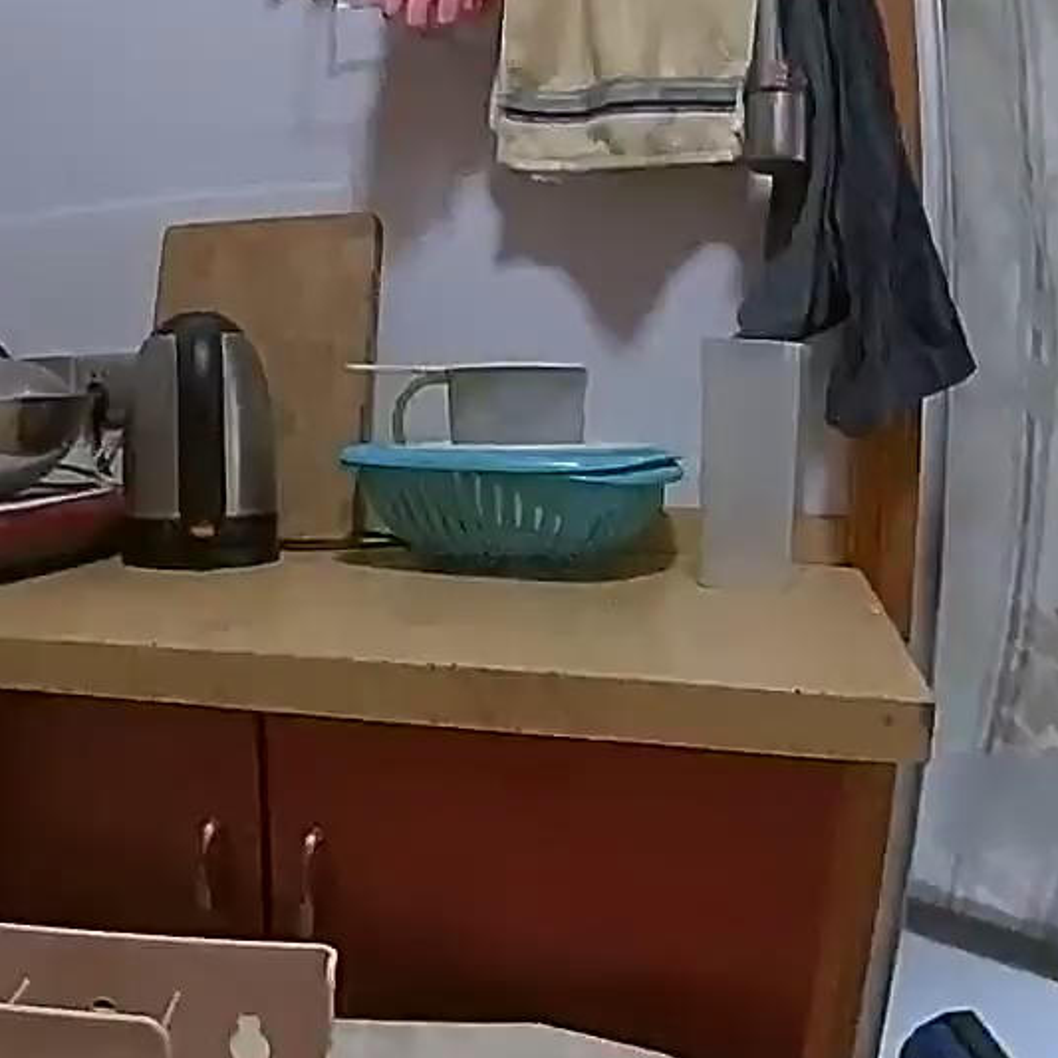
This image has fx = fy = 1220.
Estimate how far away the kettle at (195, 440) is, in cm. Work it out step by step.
True size ≈ 13.7 cm
Edge pixels: (126, 440), (274, 440)
Apparent size = 274 - 126 = 148 px
Distance from the camera = focal length * true size / apparent size = 1220 * 13.7 / 148 = 112.9 cm
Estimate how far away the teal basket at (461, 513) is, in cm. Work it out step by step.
True size ≈ 26.1 cm
Edge pixels: (364, 506), (660, 515)
Apparent size = sqrt((660 - 364)^2 + (515 - 506)^2) = 296 px
Distance from the camera = focal length * true size / apparent size = 1220 * 26.1 / 296 = 107.6 cm
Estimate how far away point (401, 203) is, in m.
1.223
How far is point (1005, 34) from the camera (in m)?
1.168
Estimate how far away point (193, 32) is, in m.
1.237
